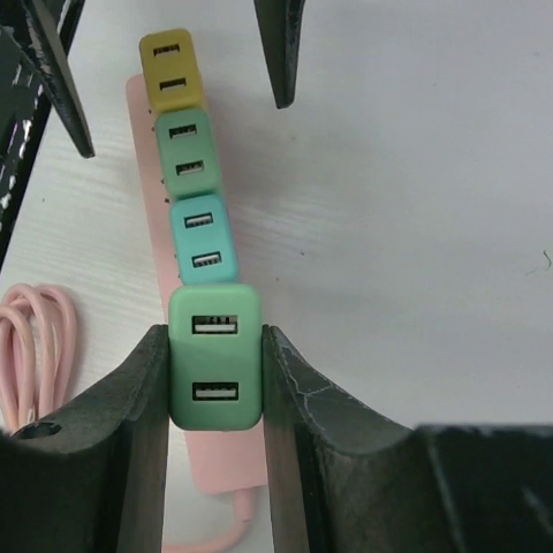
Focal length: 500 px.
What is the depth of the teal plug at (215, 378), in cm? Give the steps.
Real span ≈ 3.9 cm
Opposite edges: (215, 285), (215, 430)
Apparent span = 430 - 285 = 145 px
Distance from the camera = focal length × real span / apparent span = 500 × 3.9 / 145 = 13.4 cm
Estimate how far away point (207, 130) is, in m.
0.223
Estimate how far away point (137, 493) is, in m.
0.076
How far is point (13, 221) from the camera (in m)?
0.301
